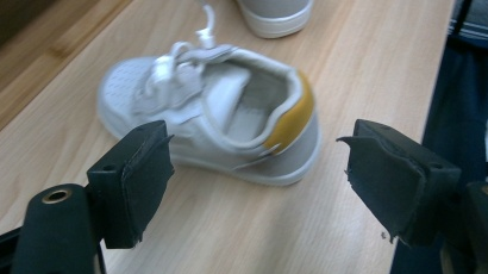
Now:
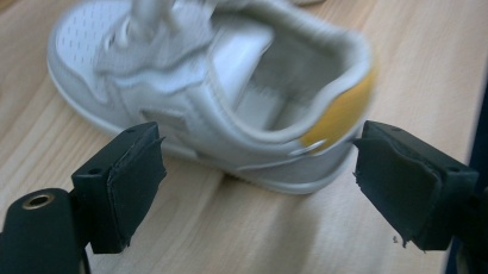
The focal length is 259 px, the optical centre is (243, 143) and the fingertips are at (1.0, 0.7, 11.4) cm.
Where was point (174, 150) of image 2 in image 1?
[189, 161]
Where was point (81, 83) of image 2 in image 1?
[122, 121]
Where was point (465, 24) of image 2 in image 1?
[418, 36]
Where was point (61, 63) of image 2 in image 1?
[107, 108]
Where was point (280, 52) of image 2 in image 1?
[259, 83]
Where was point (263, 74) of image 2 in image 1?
[250, 99]
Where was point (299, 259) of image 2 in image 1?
[290, 243]
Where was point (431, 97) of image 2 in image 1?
[390, 99]
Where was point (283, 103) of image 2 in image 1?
[266, 118]
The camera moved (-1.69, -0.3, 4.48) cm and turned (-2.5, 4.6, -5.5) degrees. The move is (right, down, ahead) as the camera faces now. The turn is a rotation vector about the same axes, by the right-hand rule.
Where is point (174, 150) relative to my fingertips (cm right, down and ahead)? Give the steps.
Match in image 1: (189, 161)
Lens distortion: small
Without the rotation = (189, 161) rotated by (2.5, -4.6, 5.5) degrees = (166, 144)
Parallax in x = 166 - 174 = -8 px, too small to triangulate
Depth ≈ 12.4 cm
Right of the camera = (x - centre x) · depth / focal length = (174 - 243) · 12.4 / 259 = -3.3 cm
Down from the camera = (y - centre y) · depth / focal length = (150 - 143) · 12.4 / 259 = 0.3 cm
From the fingertips = (right, down, depth) - fingertips = (-3.3, 0.3, 12.4) - (1.0, 0.7, 11.4) = (-4.3, -0.4, 1.0) cm
If I closed now, would that point be between the fingertips? maybe
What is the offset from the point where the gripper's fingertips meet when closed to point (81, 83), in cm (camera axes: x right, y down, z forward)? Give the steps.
Match in image 1: (122, 121)
Lens distortion: small
Without the rotation = (122, 121) rotated by (2.5, -4.6, 5.5) degrees = (98, 95)
Parallax in x = 98 - 81 = 17 px
Pixels from centre = 98 - 243 = -145 px
Depth = (focal length · move right - pixels from centre · move ahead) / parallax = (259 · (-1.69) - (-145) · 4.48) / 17 = (-437.71 - (-649.6)) / 17 = 211.89 / 17 = 12.5 cm
Right of the camera = (x - centre x) · depth / focal length = (81 - 243) · 12.5 / 259 = -7.8 cm
Down from the camera = (y - centre y) · depth / focal length = (83 - 143) · 12.5 / 259 = -2.9 cm
From the fingertips = (right, down, depth) - fingertips = (-7.8, -2.9, 12.5) - (1.0, 0.7, 11.4) = (-8.8, -3.6, 1.1) cm
If I closed now, would that point be between the fingertips? no
